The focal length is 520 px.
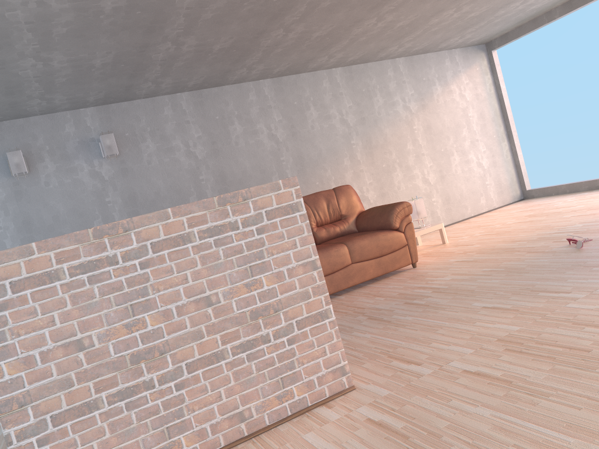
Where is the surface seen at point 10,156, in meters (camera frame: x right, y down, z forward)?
(-2.80, -0.66, 5.02)

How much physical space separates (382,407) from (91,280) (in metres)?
1.31

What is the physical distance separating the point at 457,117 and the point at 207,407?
6512 mm

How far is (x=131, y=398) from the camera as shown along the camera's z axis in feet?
6.78

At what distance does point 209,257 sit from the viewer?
2.24m

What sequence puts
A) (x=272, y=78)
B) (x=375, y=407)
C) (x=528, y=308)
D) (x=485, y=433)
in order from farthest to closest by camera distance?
(x=272, y=78) > (x=528, y=308) > (x=375, y=407) > (x=485, y=433)

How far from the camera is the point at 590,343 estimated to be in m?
2.28

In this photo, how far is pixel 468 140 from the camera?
7.69m

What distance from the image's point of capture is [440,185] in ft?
24.3

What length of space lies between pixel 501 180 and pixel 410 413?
21.5 feet

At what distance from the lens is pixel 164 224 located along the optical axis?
7.10 ft

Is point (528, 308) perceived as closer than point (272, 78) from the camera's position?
Yes

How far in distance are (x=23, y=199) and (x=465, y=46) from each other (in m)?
6.30

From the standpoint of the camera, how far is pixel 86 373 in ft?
6.58

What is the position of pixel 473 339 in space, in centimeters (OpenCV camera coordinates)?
(91, 60, 271)

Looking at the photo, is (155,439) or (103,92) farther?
(103,92)

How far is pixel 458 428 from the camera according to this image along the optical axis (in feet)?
6.15

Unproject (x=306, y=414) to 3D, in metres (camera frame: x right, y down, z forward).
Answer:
(0.03, 0.86, 2.35)

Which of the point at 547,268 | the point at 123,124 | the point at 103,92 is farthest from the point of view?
the point at 123,124

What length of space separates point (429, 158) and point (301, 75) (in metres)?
2.19

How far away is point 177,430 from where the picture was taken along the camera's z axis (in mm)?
2132

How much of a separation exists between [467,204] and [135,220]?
631cm

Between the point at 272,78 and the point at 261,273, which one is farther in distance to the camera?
the point at 272,78
